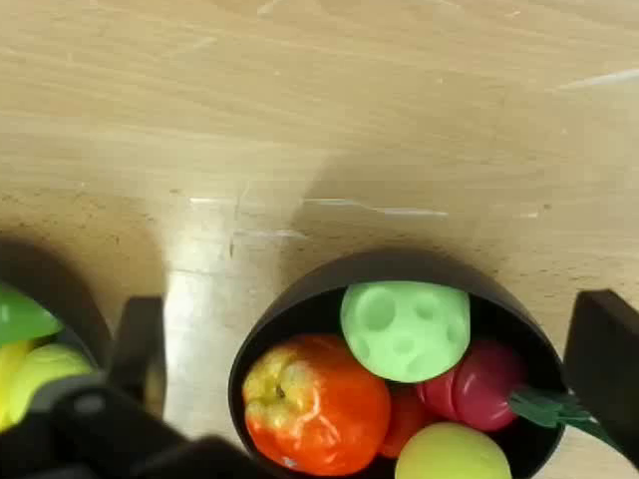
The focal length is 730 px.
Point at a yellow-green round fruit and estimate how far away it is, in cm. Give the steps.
Location: (456, 456)
Opposite edges: (398, 456), (505, 456)
Size in pixels = 505 − 398 = 107 px
Real size ≈ 5.5 cm
Depth = focal length × real size ÷ size in pixels = 730 × 5.5 ÷ 107 = 37.5 cm
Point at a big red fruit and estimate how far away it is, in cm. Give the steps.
Location: (317, 404)
Opposite edges: (243, 406), (392, 406)
Size in pixels = 392 − 243 = 149 px
Real size ≈ 7.9 cm
Depth = focal length × real size ÷ size in pixels = 730 × 7.9 ÷ 149 = 38.7 cm
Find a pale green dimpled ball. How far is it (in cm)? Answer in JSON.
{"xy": [406, 330], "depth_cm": 35.5}
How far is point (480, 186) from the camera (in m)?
0.367
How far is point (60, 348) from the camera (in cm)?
41.9
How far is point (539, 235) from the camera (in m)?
0.377
